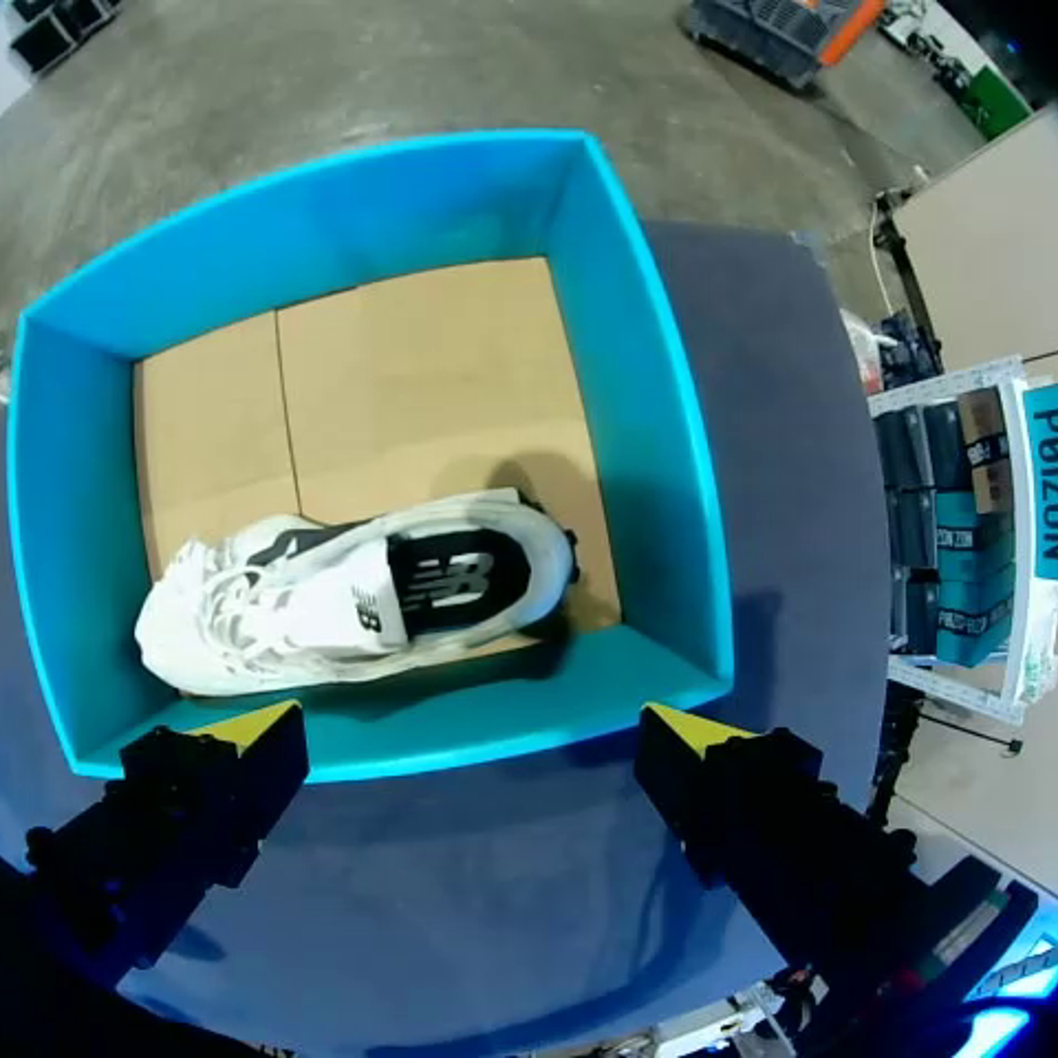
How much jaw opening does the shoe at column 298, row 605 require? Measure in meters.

I'd say 0.080 m.

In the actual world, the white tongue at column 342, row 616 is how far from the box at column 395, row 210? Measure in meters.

It's about 0.237 m.

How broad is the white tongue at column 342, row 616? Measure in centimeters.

It's about 4.5 cm across.

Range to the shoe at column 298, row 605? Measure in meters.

It's roughly 0.228 m from the lens.

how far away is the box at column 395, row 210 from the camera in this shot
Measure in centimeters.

Approximately 22.5 cm.

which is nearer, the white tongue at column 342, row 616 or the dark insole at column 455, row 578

The white tongue sits closer.

